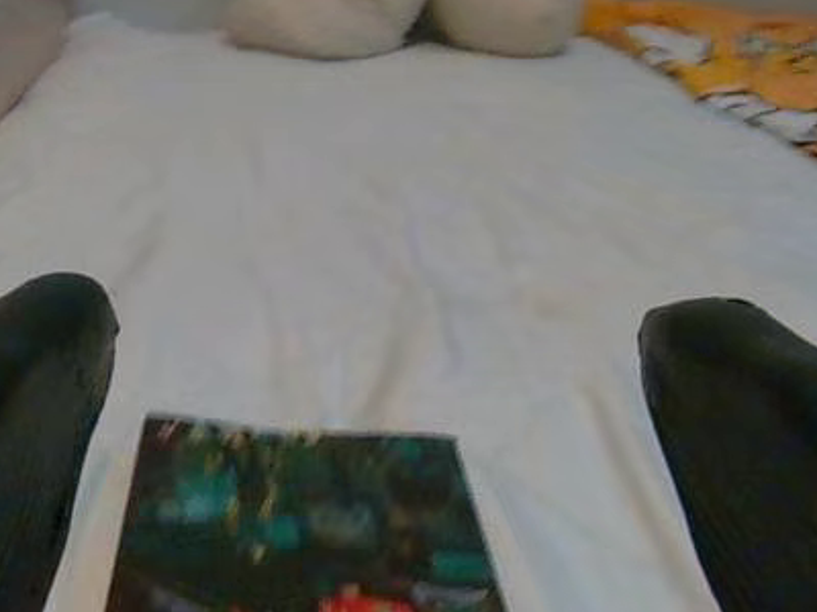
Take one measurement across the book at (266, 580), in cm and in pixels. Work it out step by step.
Physical size ≈ 14.6 cm
Opposite edges: (113, 580), (495, 580)
Size in pixels = 495 - 113 = 382 px
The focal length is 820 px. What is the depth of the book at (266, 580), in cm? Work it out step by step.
Distance from the camera = focal length × physical size / size in pixels = 820 × 14.6 / 382 = 31.3 cm
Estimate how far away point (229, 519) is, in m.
0.331
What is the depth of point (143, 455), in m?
0.360
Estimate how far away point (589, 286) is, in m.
0.549
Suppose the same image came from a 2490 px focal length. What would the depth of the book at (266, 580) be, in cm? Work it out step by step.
Distance from the camera = focal length × physical size / size in pixels = 2490 × 14.6 / 382 = 95.2 cm
